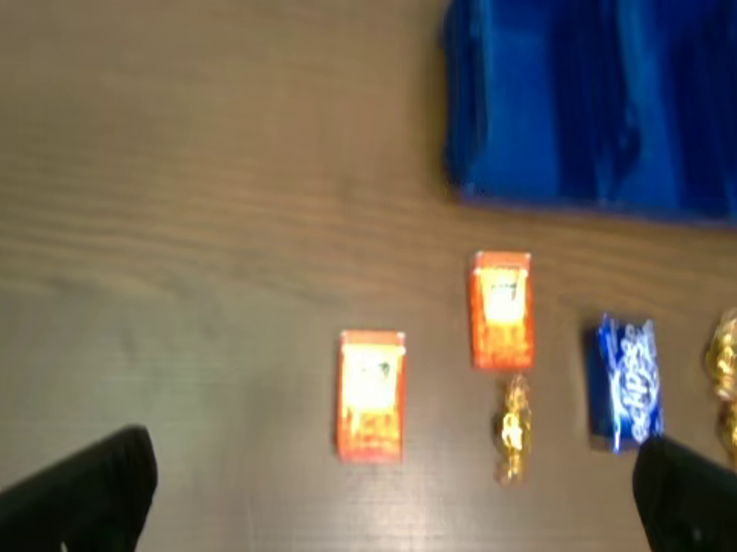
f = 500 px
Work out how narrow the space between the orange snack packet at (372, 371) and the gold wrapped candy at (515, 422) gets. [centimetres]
around 6.0 cm

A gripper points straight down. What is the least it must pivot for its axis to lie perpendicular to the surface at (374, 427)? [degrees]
around 3 degrees

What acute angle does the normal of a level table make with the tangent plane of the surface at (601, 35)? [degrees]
around 2 degrees

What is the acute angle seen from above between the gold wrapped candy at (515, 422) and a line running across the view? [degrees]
around 77 degrees

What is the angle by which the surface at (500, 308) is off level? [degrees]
around 9 degrees

